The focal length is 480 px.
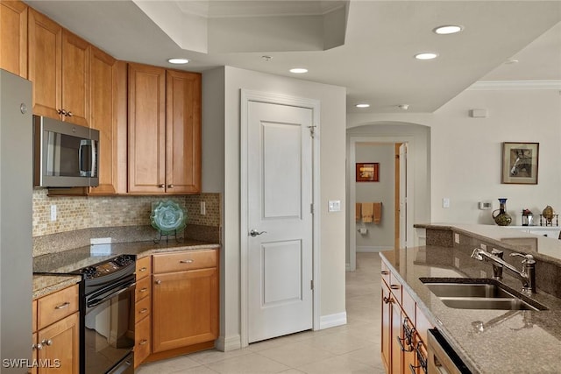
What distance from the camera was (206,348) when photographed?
3914 mm

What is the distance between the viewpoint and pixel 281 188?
4203mm

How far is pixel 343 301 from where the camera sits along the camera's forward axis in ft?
15.4

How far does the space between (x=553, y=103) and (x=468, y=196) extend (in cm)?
163

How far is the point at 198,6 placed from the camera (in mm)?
3436

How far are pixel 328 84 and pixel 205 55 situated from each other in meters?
1.41

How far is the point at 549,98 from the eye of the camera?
6234 millimetres

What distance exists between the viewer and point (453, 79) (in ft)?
14.4

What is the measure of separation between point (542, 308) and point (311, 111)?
2.94 m

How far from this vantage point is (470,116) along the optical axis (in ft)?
20.7

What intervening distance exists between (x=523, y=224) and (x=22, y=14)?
5.79 m

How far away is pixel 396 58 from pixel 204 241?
2131mm

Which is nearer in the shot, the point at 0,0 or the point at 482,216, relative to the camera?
the point at 0,0

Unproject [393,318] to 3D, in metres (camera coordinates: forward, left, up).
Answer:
(2.80, -0.66, -0.77)

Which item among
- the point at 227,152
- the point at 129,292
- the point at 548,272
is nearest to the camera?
the point at 548,272

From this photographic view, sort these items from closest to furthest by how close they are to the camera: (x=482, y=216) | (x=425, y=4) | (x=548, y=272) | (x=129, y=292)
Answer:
1. (x=548, y=272)
2. (x=425, y=4)
3. (x=129, y=292)
4. (x=482, y=216)

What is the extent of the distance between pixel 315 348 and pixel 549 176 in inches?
164

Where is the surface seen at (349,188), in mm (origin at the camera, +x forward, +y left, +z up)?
(7500, -1078, -27)

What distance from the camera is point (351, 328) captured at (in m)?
4.52

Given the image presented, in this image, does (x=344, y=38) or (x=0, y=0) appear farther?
(x=344, y=38)

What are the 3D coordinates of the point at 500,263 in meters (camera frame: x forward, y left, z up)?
(2.20, -1.01, -0.35)

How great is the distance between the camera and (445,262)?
2953mm

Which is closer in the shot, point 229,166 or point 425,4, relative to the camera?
point 425,4
